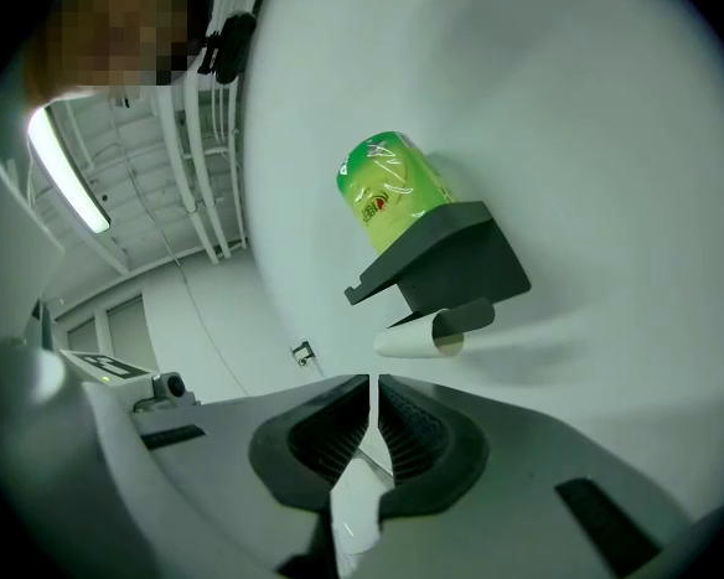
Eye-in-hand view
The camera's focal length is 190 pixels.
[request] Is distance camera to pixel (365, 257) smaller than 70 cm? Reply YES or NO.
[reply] YES
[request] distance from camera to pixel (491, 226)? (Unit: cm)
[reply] Pixel (491, 226) sits about 15.1 cm away.
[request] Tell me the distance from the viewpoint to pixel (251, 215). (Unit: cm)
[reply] That's 136.2 cm.
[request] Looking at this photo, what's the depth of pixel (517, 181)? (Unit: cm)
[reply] Pixel (517, 181) sits about 11.6 cm away.
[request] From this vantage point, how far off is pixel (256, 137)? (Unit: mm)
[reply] Roughly 671 mm from the viewpoint.
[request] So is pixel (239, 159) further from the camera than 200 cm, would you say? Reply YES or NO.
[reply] NO
